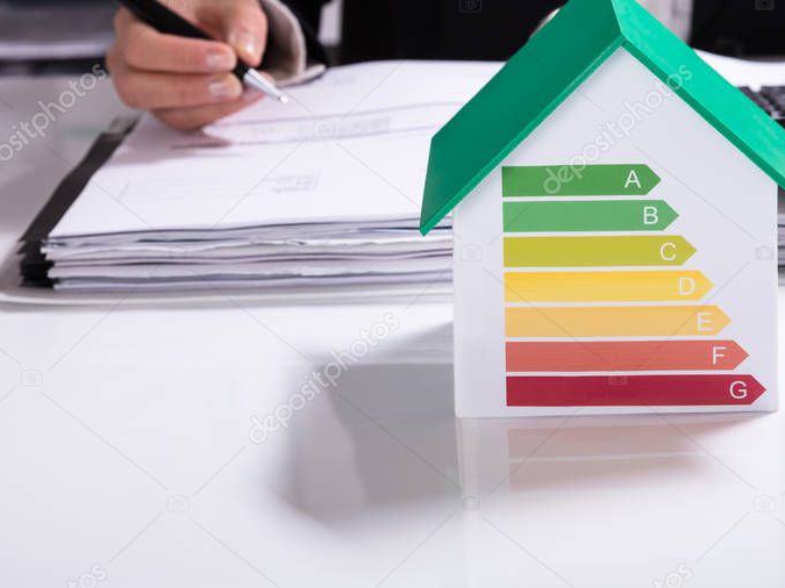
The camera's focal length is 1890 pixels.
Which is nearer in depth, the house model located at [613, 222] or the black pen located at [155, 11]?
the house model
